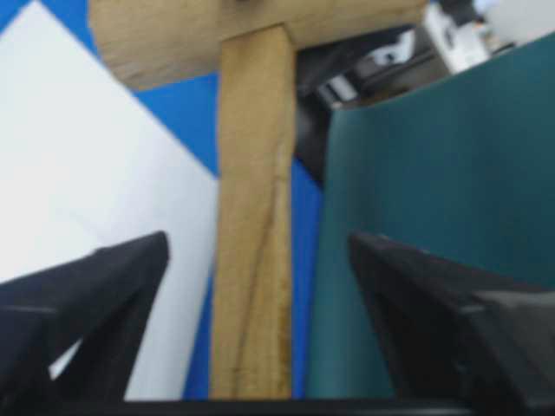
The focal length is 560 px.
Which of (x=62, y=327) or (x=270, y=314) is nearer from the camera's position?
(x=62, y=327)

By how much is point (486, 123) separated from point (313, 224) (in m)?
0.240

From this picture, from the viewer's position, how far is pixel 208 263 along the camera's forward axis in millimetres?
485

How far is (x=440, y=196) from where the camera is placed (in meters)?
0.501

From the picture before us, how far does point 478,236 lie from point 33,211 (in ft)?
1.100

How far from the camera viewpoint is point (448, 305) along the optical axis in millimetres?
88

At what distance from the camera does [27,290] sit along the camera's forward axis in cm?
9.3

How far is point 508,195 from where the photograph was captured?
1.488ft

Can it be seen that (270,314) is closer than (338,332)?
Yes

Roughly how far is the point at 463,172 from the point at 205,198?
0.759ft

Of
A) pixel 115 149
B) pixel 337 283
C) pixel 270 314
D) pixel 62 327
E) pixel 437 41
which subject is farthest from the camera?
pixel 437 41

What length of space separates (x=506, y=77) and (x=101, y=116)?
1.194 feet

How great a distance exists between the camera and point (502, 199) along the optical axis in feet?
1.496

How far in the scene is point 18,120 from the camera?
0.378 metres

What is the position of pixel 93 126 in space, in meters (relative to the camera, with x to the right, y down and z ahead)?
(-0.139, -0.069, 0.434)

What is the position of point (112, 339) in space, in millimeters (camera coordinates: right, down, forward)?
(-37, 28, 129)

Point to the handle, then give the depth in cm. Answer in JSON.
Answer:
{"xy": [251, 217], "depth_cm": 12.8}

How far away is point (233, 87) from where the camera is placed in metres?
0.153
